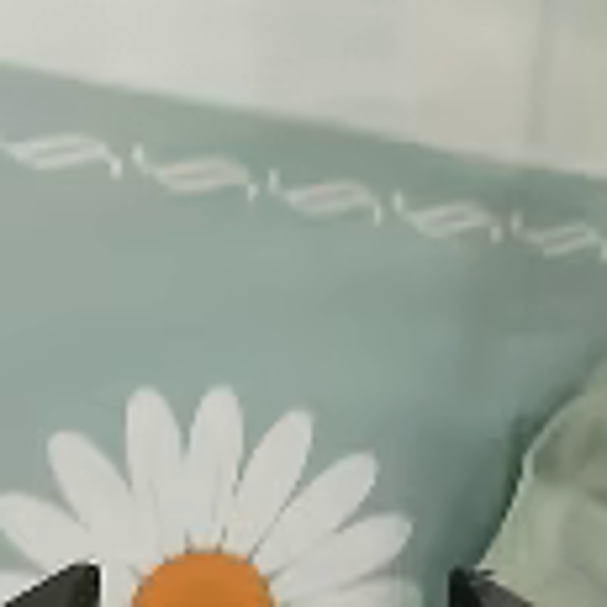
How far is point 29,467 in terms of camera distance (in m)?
0.295

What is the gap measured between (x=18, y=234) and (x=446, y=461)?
124 mm

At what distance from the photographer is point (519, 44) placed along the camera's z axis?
34.8 cm

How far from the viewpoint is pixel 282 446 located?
31.7 cm

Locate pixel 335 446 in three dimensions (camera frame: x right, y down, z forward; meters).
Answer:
(0.008, 0.036, 0.322)

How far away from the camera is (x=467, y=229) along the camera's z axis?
339 millimetres

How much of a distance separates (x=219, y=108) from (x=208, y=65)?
0.010 meters

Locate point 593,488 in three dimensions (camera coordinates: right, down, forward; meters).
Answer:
(0.080, 0.051, 0.347)

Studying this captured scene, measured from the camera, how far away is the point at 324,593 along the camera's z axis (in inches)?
12.51

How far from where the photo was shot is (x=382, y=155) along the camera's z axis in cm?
33.2

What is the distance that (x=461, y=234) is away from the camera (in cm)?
33.9

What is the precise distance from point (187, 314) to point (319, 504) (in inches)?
2.31

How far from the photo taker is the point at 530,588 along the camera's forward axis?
0.338 m

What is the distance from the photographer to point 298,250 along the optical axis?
12.69 inches

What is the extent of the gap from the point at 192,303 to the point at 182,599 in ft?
0.238

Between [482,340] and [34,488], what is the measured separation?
0.406 ft

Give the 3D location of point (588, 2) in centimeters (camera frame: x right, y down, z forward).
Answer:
(7.8, -8.2, 35.6)

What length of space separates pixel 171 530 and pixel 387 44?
136mm
